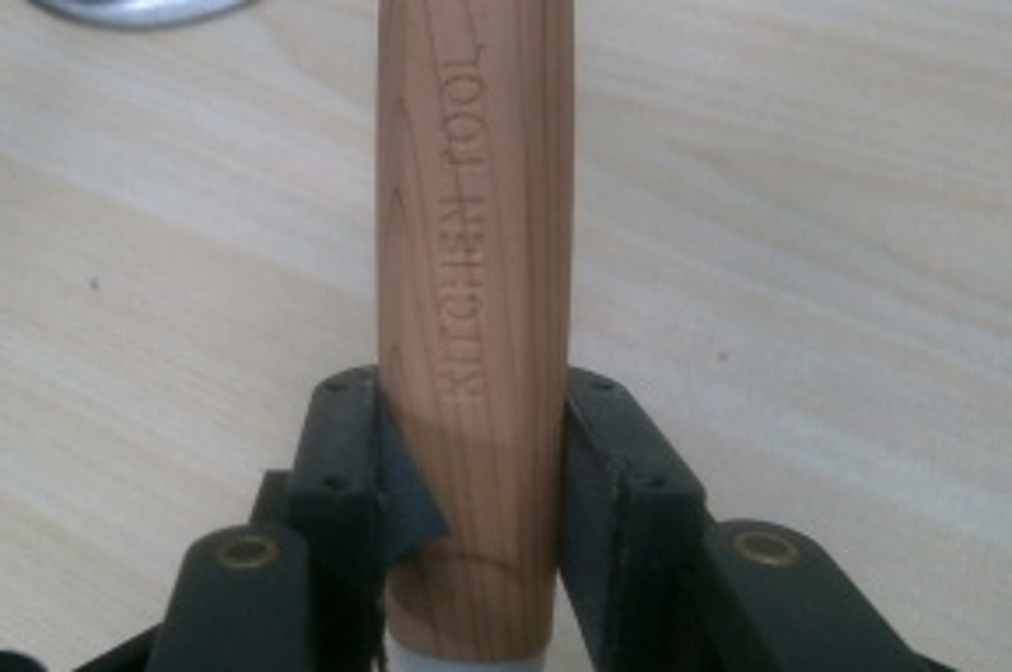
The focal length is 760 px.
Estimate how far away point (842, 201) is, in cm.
17.0
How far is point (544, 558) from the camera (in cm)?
9.6
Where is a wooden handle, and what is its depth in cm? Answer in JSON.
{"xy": [474, 12], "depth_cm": 8.4}
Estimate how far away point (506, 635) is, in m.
0.094
